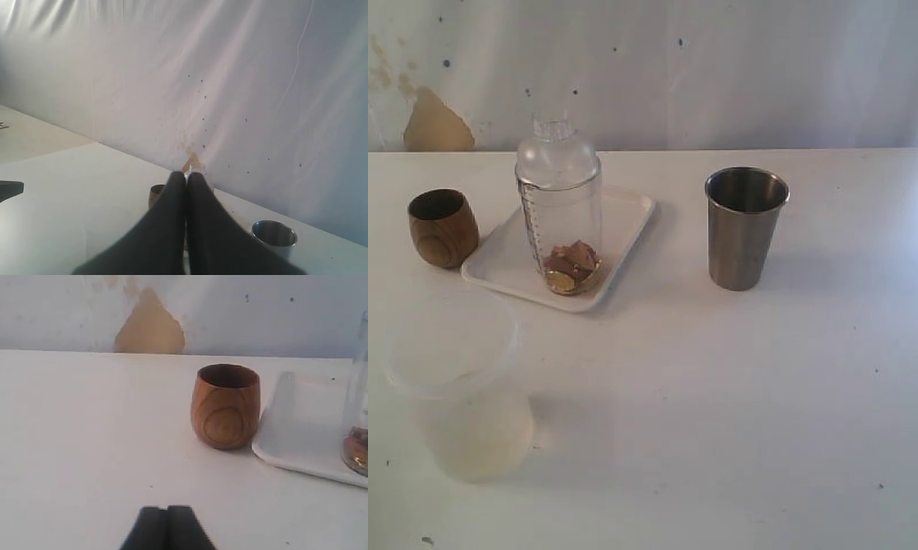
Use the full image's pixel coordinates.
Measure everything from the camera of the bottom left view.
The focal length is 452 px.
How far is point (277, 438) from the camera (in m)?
0.435
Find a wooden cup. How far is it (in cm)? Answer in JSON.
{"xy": [225, 404], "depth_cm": 39.4}
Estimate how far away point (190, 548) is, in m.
0.092
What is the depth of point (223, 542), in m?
0.313
